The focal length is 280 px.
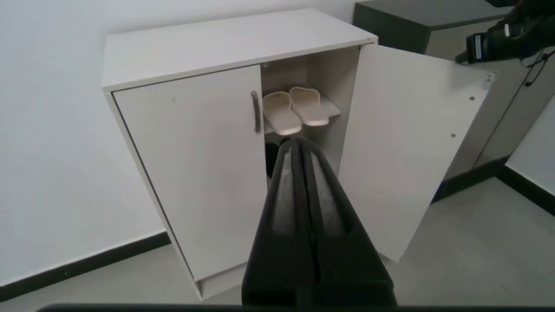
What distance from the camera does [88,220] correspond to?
81.1 centimetres

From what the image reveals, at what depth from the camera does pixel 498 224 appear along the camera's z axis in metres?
1.058

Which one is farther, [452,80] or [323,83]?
[323,83]

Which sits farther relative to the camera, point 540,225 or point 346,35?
point 540,225

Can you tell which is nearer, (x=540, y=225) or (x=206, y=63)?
(x=206, y=63)

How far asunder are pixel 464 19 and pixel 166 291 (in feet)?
3.455

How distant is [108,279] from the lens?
895 mm

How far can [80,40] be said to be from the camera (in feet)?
1.822

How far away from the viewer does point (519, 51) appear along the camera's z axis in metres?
0.351

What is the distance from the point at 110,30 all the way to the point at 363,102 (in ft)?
1.743

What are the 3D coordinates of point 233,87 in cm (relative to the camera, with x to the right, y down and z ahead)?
(-6.7, -11.1, 45.2)

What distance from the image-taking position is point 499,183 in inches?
46.85

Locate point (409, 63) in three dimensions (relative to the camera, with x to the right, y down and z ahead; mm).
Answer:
(235, -166, 498)

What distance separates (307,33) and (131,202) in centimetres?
67.5

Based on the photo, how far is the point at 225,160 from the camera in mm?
534

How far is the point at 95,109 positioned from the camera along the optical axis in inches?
25.09

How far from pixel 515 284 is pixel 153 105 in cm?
116.7
